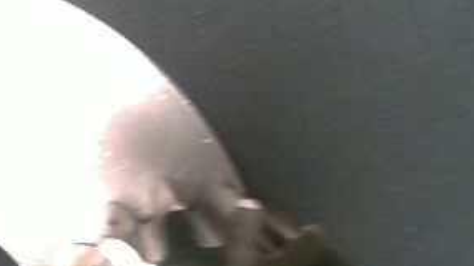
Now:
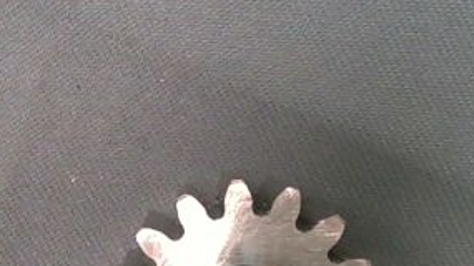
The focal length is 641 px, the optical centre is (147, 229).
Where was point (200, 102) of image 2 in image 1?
out of view
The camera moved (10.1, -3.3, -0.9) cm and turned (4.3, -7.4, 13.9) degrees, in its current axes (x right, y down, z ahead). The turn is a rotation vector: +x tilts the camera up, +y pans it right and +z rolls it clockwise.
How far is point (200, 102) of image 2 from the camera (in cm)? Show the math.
In image 1: out of view, so can't triangulate
Estimated depth ≈ 12.0 cm
